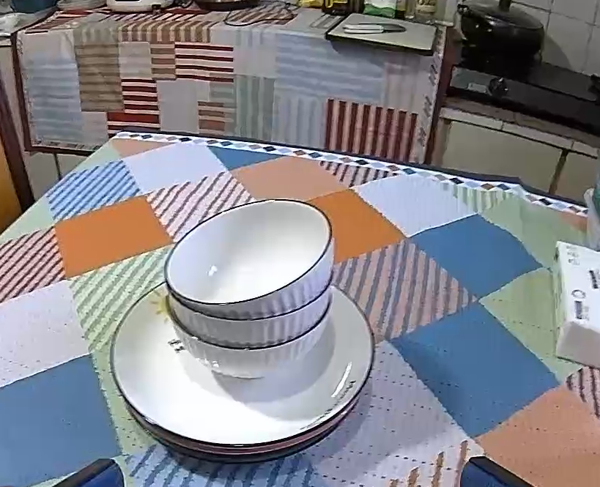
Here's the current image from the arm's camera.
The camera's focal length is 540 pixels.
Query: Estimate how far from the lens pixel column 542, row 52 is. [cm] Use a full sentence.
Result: In camera coordinates, pixel column 542, row 52 has a depth of 160.9 centimetres.
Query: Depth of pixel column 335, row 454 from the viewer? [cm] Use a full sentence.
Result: The distance between the lens and pixel column 335, row 454 is 38.4 centimetres.
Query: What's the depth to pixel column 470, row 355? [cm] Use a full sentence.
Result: The estimated depth of pixel column 470, row 355 from the camera is 47.5 centimetres.
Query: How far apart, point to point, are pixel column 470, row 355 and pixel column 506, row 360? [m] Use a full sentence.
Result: Going straight from pixel column 470, row 355 to pixel column 506, row 360 covers 0.035 metres.
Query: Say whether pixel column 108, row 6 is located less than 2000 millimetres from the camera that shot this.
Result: yes
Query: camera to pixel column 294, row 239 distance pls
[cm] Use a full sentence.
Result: Pixel column 294, row 239 lies at roughly 39.2 centimetres from the camera.
